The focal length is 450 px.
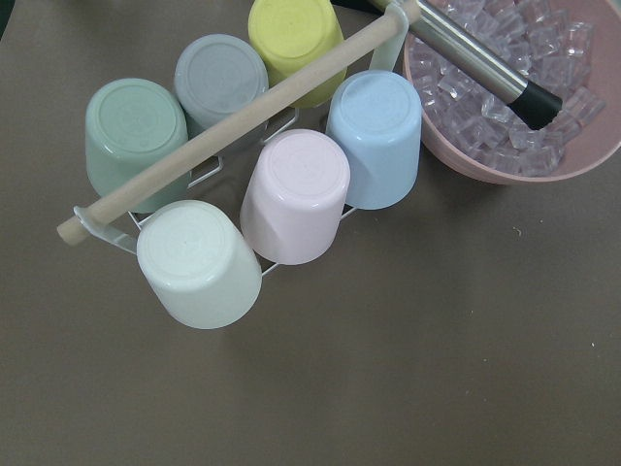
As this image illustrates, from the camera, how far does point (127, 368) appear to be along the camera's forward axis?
39.5cm

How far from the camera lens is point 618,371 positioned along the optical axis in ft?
1.38

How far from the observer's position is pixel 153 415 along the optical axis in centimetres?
39.0

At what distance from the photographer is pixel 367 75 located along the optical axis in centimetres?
28.7

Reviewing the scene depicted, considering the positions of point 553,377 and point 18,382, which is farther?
point 553,377

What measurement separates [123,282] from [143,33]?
24.6 centimetres

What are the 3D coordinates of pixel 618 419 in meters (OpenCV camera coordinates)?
(0.284, 0.170, 0.414)

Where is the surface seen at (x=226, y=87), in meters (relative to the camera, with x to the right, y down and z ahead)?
(-0.052, -0.092, 0.280)

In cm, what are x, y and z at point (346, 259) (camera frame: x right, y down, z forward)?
(3.4, 2.3, 42.3)

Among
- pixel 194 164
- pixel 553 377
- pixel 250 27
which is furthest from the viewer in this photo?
pixel 553 377

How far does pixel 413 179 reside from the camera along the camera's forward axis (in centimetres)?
34.0

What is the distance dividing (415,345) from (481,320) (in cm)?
6.7

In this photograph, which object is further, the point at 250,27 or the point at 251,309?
the point at 251,309

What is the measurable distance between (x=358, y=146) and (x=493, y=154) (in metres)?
0.17

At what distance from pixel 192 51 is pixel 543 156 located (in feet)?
1.00

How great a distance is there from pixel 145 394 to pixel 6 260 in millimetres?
173

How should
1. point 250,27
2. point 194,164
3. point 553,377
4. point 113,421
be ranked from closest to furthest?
point 194,164 → point 250,27 → point 113,421 → point 553,377

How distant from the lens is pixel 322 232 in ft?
0.98

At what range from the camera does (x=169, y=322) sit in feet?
1.32

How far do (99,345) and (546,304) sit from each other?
0.41 m

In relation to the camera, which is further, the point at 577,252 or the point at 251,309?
the point at 577,252

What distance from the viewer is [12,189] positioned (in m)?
0.41

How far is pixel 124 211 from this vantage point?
0.25 metres
